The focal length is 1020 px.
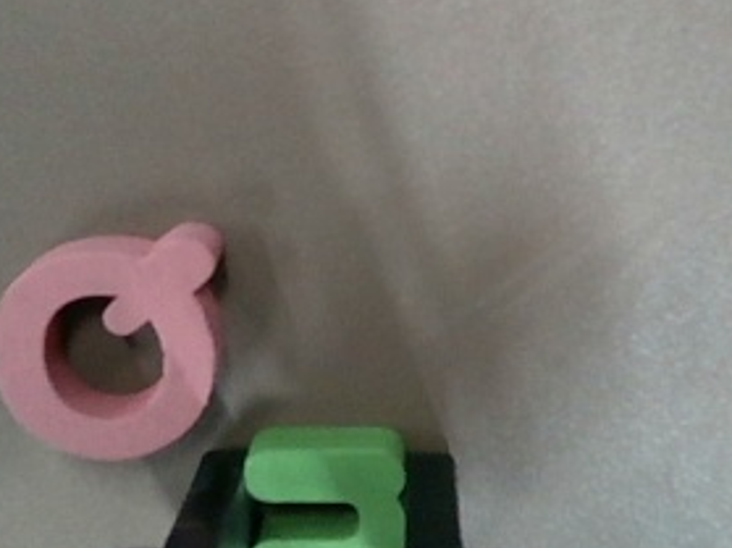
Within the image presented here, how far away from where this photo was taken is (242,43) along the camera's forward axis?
0.142m

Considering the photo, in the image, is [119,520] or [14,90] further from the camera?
[119,520]

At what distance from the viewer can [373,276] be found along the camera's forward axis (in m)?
0.152

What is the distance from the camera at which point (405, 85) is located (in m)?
0.143

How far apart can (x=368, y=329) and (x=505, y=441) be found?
28 mm

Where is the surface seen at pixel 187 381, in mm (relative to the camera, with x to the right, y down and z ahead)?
(-25, 15, 149)

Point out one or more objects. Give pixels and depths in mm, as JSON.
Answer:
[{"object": "green u-shaped letter", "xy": [324, 504], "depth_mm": 161}, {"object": "pink letter", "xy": [106, 350], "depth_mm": 155}]

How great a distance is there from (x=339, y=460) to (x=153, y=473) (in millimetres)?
31

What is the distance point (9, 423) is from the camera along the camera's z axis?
0.161m

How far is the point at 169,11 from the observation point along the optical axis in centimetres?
14.1

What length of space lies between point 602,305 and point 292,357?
47 millimetres

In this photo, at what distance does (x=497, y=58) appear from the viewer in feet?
0.463

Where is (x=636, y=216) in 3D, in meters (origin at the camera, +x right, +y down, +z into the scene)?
(0.039, -0.009, 0.147)

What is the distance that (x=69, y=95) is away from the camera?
14.5cm

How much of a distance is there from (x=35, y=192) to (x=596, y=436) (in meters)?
0.092

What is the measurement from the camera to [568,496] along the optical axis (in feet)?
0.529

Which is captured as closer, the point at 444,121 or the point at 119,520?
the point at 444,121

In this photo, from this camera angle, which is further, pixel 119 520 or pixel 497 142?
pixel 119 520
